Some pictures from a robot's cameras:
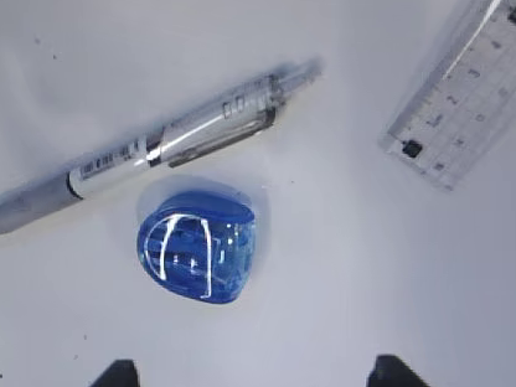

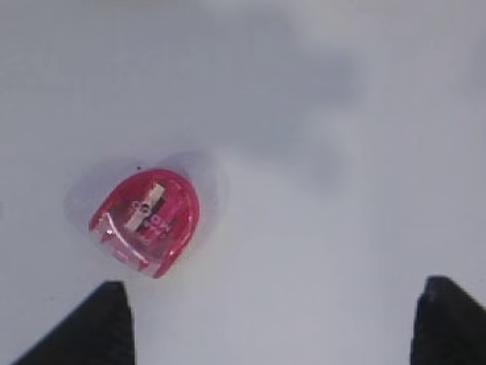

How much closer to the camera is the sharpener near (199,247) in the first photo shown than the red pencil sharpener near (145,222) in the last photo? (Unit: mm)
45mm.

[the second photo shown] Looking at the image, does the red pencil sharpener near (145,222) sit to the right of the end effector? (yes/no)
No.

